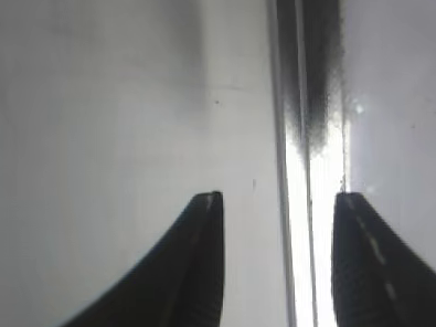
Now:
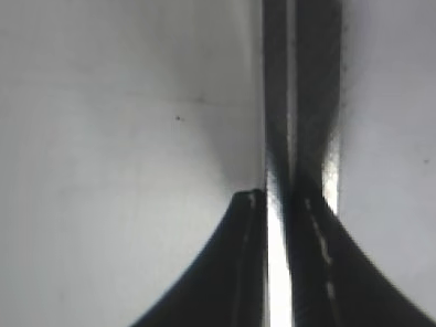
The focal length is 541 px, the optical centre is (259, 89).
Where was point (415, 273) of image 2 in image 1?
[410, 226]
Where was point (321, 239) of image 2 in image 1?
on the gripper
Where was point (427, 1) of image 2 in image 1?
[404, 0]
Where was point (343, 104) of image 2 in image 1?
[344, 83]
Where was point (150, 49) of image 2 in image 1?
[194, 44]
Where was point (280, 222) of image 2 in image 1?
[298, 182]
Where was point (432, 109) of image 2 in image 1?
[414, 86]
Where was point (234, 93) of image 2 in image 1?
[259, 77]
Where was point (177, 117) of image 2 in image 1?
[215, 98]
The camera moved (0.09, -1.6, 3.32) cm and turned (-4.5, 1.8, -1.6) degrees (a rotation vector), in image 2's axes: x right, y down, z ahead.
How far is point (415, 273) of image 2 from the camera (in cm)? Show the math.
In image 1: (410, 226)
Lens distortion: small
Corrected for the turn = (410, 226) rotated by (4.5, -1.8, 1.6) degrees = (386, 184)
Disparity in y = 184 - 273 = -89 px
Pixels from centre = 184 - 89 = 95 px
Depth = (focal length * move down - pixels from centre * move ahead) / disparity = (541 * (-1.6) - 95 * 3.32) / (-89) = (-865.6 - 315.4) / (-89) = -1181 / (-89) = 13.3 cm
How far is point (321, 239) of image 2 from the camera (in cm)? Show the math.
In image 1: it moves with the camera, so can't triangulate
Depth ~ 9.4 cm
